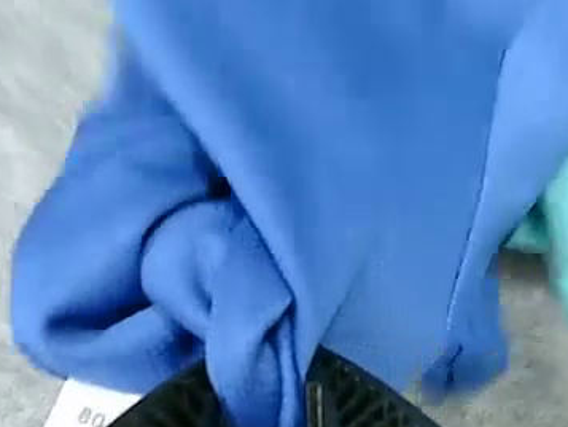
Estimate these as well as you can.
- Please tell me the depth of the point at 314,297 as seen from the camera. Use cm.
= 13.2
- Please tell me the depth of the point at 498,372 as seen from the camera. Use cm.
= 21.8
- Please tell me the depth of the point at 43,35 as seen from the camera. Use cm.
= 27.3
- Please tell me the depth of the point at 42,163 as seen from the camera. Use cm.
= 26.5
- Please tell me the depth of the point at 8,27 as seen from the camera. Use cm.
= 27.4
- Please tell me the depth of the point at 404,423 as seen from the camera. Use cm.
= 10.8
